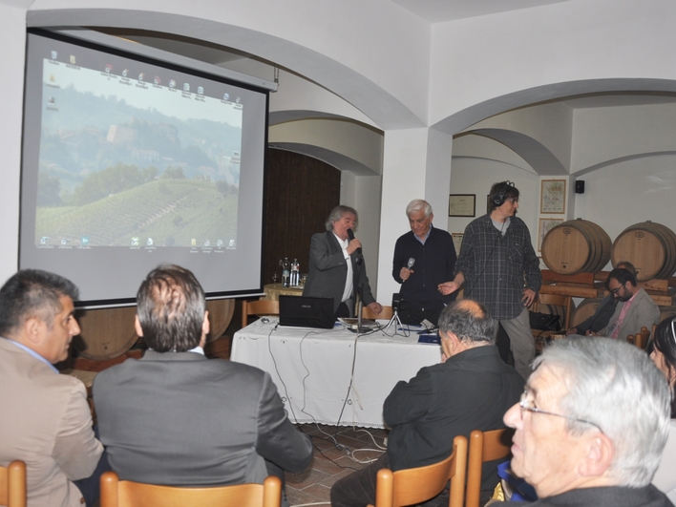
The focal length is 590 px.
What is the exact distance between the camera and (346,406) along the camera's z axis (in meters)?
3.78

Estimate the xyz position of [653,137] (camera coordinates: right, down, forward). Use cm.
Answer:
(425, -157, 807)

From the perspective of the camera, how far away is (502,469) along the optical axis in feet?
5.71

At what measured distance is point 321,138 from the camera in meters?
8.37

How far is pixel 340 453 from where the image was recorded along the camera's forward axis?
3884mm

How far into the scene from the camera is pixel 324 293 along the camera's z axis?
14.9 feet

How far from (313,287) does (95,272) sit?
1.62 m

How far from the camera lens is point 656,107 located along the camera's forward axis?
8.09 metres

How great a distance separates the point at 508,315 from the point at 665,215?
5.05 m

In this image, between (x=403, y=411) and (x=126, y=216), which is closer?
(x=403, y=411)

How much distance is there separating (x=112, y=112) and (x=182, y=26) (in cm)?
71

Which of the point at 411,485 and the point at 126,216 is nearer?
the point at 411,485

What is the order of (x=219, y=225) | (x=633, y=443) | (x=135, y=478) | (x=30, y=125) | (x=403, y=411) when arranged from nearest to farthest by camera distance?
(x=633, y=443)
(x=135, y=478)
(x=403, y=411)
(x=30, y=125)
(x=219, y=225)

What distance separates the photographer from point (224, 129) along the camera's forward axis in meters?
4.17

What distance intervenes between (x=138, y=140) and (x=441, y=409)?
257cm

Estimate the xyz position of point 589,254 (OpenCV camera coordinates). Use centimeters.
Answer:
(311, 1, 740)

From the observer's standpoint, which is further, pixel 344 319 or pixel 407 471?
pixel 344 319

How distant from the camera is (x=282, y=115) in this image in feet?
20.9

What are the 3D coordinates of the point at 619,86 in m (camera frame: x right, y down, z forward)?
(2.28, -1.36, 4.87)

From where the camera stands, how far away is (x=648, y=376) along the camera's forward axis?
112cm

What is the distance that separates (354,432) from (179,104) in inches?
102

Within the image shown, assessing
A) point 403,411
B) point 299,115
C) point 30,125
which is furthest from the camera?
point 299,115

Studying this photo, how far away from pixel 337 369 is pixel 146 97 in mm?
2093
